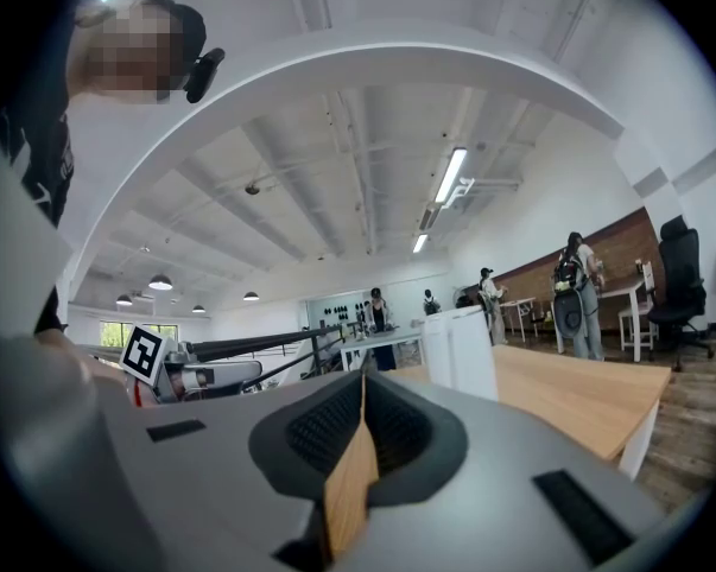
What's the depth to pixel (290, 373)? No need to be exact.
4.2 metres.

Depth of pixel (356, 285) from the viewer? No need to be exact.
6.5 metres.

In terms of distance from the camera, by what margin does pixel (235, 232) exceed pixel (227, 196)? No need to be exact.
1.2 metres.

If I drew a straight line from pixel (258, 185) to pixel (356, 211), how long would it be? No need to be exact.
2.3 metres.

